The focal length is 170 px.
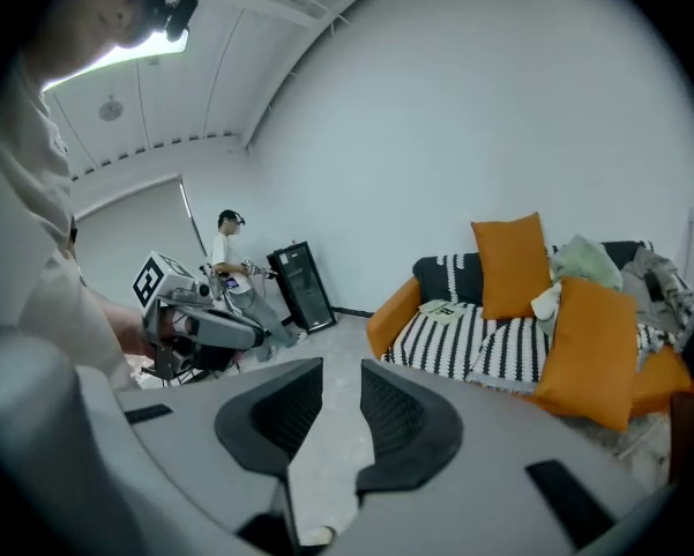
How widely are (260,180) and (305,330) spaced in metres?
2.11

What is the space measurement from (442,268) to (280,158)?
2059mm

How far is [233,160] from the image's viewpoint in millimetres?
1868

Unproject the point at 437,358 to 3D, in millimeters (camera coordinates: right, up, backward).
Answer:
(404, -363, -692)

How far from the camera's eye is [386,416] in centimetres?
7.7

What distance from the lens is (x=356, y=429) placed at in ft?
2.79

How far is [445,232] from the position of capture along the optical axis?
3.306 ft

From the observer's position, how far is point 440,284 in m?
1.06

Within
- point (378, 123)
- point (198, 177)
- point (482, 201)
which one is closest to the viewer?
point (482, 201)

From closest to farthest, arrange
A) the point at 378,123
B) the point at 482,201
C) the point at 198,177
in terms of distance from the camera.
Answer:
the point at 482,201 → the point at 378,123 → the point at 198,177

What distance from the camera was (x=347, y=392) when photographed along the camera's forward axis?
112.6 cm

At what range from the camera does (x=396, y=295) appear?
104.9 centimetres

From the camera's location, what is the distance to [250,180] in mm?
2059

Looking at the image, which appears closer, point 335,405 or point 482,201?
point 482,201

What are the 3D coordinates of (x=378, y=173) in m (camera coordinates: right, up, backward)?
(0.226, 0.755, -1.150)

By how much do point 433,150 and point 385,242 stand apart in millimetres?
722

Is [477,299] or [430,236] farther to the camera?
[430,236]

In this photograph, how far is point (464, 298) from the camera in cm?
96.5

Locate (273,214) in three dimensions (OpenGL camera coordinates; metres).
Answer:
(-1.010, 0.869, -2.209)

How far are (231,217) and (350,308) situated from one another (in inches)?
63.55

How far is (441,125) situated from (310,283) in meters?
1.75

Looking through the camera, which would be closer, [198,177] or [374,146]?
[374,146]

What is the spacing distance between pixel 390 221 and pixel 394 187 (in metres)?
0.24
